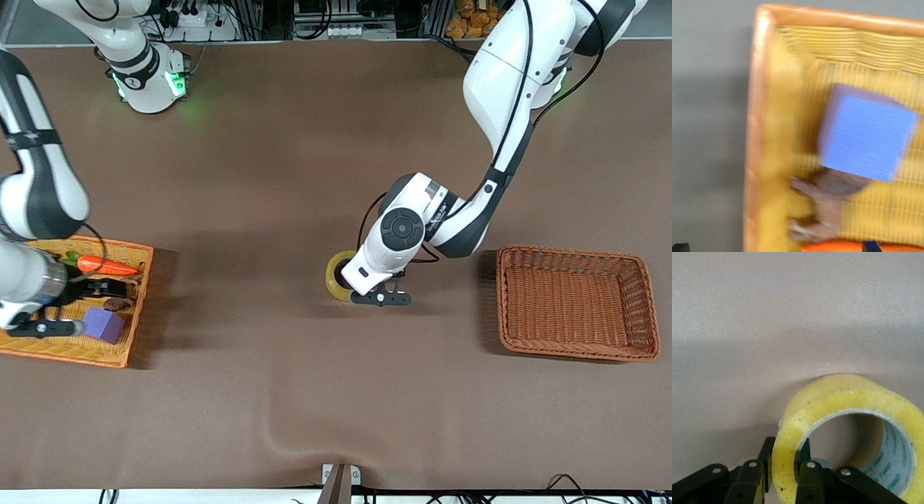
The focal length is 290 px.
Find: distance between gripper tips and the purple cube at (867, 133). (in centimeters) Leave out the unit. 11.2
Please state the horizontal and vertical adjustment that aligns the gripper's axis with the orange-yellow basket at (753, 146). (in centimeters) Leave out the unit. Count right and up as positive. -2.4, 4.6
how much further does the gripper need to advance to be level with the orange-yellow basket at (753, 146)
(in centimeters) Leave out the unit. 8.2
